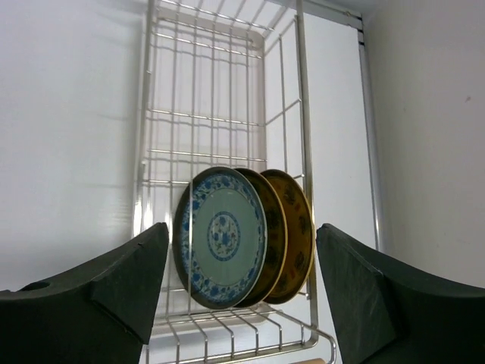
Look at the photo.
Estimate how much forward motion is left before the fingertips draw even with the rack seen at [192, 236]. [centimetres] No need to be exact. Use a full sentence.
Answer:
The approach depth from the fingertips to the rack seen at [192, 236] is about 10 centimetres.
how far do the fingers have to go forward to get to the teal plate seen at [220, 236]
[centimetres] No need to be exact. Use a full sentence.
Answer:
To be level with the teal plate seen at [220, 236], the gripper must still advance 9 centimetres.
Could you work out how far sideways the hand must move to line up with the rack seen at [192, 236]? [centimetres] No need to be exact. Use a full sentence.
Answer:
The lateral move that lines the hand up with the rack seen at [192, 236] is 6 centimetres left.
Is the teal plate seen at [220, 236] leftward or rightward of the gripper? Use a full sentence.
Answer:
Aligning the TCP with the teal plate seen at [220, 236] requires a shift to the left.
